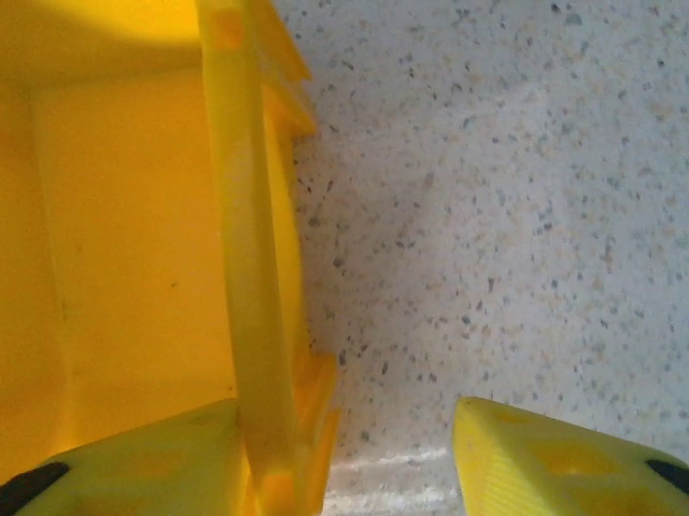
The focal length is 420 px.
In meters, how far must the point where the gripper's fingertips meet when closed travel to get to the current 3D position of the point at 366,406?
0.070

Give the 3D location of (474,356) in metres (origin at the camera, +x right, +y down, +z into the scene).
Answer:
(0.047, 0.034, 0.153)

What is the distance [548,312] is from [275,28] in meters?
0.125

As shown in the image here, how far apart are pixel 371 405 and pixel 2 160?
157mm

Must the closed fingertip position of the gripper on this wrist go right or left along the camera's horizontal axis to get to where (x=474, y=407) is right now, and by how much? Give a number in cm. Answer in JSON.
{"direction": "right", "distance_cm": 2.4}

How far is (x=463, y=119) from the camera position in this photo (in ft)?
0.479

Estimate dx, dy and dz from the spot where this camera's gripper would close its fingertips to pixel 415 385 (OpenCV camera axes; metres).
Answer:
(0.024, 0.011, 0.064)

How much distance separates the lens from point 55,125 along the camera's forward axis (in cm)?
15.6

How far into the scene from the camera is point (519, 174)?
146 mm

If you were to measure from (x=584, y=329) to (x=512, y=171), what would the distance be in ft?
0.202

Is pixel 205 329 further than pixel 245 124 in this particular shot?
Yes

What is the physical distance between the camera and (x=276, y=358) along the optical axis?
7.8 cm

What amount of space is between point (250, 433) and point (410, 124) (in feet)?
0.374

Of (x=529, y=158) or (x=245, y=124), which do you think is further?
(x=529, y=158)

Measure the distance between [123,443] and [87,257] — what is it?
11.5 centimetres

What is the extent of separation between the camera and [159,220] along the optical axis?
15.7cm

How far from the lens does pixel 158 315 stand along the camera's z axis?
0.161m

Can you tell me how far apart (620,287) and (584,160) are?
4.6cm

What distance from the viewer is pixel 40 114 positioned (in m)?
0.156

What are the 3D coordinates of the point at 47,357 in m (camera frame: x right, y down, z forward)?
(-0.111, 0.036, 0.155)

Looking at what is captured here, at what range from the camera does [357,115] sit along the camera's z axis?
150mm

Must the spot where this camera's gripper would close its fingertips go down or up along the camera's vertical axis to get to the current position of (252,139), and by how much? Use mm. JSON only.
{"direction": "up", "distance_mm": 57}

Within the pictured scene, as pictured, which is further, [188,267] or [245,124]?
[188,267]

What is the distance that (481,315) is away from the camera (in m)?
0.152

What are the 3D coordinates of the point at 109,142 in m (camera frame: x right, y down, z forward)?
(-0.089, -0.045, 0.156)
